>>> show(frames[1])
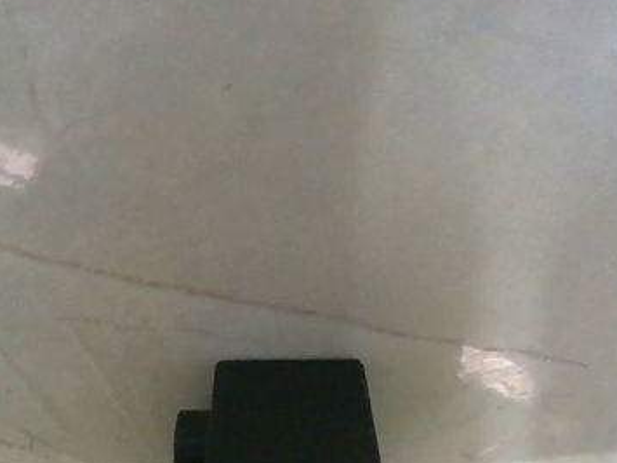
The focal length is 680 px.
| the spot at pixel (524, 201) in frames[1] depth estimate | 8.1 cm |
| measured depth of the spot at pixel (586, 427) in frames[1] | 9.8 cm |
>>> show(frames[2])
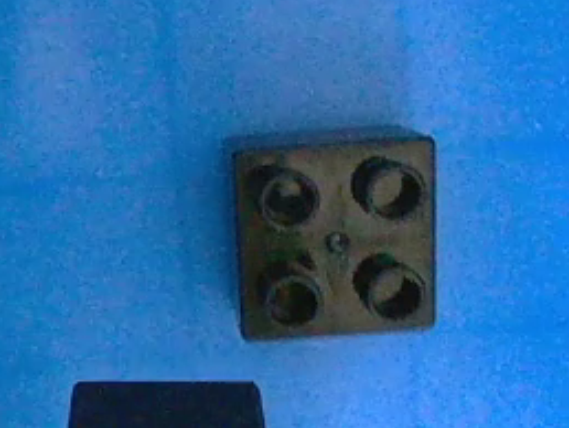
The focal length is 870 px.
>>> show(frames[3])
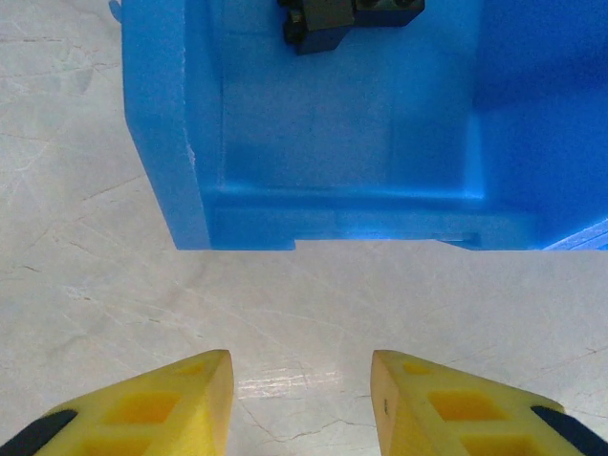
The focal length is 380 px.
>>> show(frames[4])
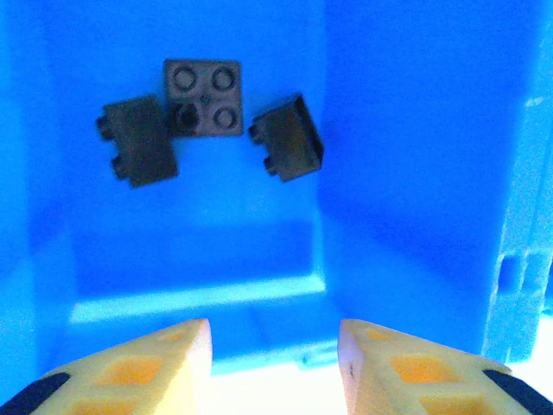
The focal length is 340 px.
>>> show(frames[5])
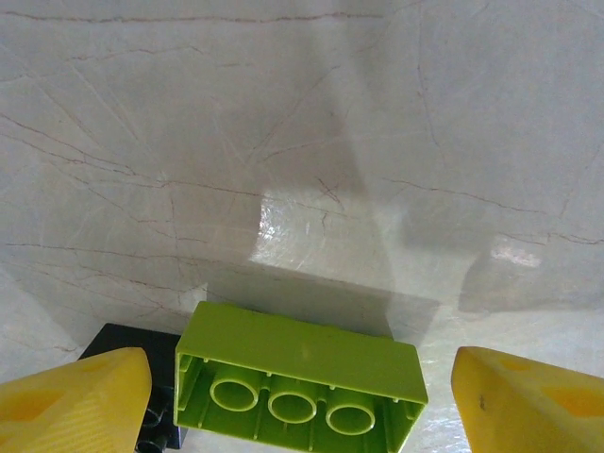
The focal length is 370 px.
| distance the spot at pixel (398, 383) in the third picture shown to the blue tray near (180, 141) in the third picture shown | 6.3 cm |
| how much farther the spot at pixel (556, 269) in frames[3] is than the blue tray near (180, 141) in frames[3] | 14.9 cm |
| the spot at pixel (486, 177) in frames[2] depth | 16.3 cm |
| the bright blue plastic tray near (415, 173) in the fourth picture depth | 12.6 cm |
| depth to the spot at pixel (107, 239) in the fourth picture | 16.3 cm |
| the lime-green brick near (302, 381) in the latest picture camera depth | 9.7 cm |
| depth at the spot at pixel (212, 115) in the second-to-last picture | 14.9 cm |
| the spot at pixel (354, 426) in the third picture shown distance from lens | 21.2 cm |
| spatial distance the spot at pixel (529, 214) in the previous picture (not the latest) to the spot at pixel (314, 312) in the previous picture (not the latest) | 10.7 cm |
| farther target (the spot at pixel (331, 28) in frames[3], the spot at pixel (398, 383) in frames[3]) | The spot at pixel (331, 28) in frames[3] |
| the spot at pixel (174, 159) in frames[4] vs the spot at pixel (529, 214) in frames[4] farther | The spot at pixel (174, 159) in frames[4] |
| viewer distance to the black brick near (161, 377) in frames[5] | 10.5 cm |
